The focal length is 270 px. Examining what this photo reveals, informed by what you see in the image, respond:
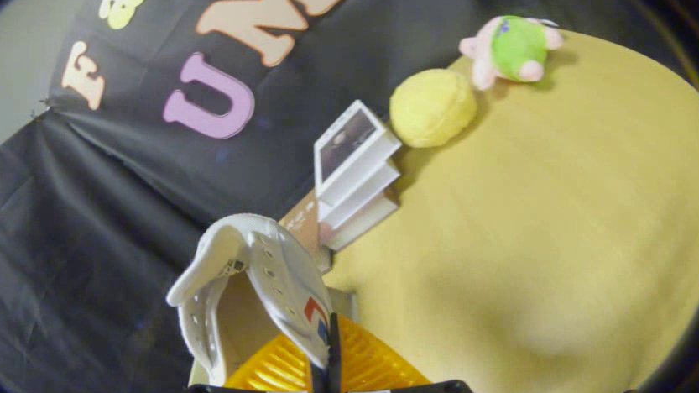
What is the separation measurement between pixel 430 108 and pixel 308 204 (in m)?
0.374

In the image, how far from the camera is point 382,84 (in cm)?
75.4

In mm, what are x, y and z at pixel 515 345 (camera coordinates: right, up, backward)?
(165, -160, -191)

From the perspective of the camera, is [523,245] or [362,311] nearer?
[523,245]

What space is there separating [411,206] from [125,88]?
41.73 inches

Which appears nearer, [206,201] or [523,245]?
[523,245]

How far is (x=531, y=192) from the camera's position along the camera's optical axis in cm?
28.4

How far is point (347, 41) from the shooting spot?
26.03 inches

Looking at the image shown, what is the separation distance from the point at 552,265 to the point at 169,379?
118.5cm

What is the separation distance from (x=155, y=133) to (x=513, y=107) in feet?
3.580

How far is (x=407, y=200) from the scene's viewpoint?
0.452m

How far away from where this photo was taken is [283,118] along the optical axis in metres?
0.827

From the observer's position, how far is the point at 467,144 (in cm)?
41.8

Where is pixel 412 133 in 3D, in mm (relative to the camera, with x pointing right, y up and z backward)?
(106, 122, -443)

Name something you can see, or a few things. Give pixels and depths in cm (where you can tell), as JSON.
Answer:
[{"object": "light wooden table", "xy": [541, 233], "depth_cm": 24.6}, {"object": "white shoe", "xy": [256, 280]}, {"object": "yellow plush ball", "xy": [433, 107], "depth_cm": 40.0}]

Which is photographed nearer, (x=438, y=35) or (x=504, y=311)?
(x=504, y=311)

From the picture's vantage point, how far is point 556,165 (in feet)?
0.884

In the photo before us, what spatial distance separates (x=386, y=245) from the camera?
16.65 inches
